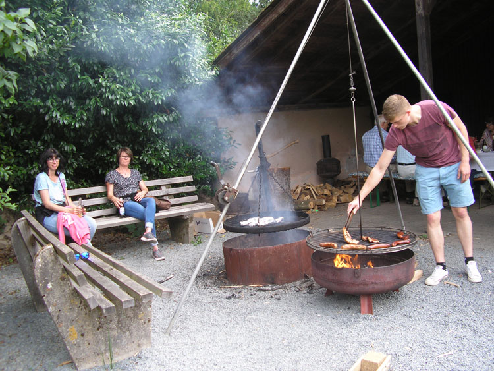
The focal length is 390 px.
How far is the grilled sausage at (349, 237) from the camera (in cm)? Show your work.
Edges: (342, 228), (358, 244)
Physical span ≈ 19.8 cm
Span in the image = √((358 - 342)² + (244 - 228)²) = 23 px
Distance = focal length · physical span / span in the image = 390 · 19.8 / 23 = 335.7 cm
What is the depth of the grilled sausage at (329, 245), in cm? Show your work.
Edges: (319, 243), (337, 245)
Physical span ≈ 15.7 cm
Span in the image = √((337 - 319)² + (245 - 243)²) = 18 px
Distance = focal length · physical span / span in the image = 390 · 15.7 / 18 = 340.2 cm
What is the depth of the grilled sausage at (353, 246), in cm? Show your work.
Edges: (340, 246), (366, 246)
Physical span ≈ 21.1 cm
Span in the image = 366 - 340 = 26 px
Distance = focal length · physical span / span in the image = 390 · 21.1 / 26 = 316.5 cm
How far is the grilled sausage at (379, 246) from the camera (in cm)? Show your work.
Edges: (368, 246), (391, 245)
Physical span ≈ 18.4 cm
Span in the image = √((391 - 368)² + (246 - 245)²) = 23 px
Distance = focal length · physical span / span in the image = 390 · 18.4 / 23 = 312.0 cm
